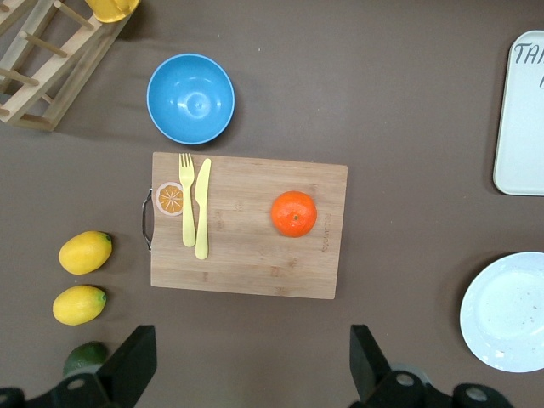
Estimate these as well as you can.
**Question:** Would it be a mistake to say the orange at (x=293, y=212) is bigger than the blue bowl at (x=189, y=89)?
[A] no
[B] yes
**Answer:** [B] yes

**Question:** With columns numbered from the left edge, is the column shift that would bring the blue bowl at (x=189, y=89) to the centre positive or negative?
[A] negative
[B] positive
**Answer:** [B] positive

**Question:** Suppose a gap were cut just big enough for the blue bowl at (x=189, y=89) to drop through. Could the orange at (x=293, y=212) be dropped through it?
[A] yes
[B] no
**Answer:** [A] yes

